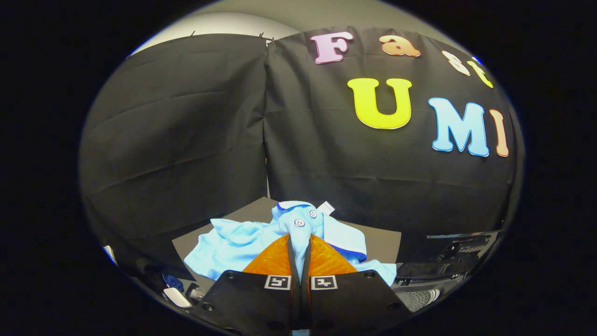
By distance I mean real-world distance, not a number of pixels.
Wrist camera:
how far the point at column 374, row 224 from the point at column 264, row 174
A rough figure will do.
28 in.
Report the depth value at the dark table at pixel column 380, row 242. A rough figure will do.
9 in.
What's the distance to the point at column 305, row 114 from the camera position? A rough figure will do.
29 in.
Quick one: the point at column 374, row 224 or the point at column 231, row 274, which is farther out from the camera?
The point at column 374, row 224.
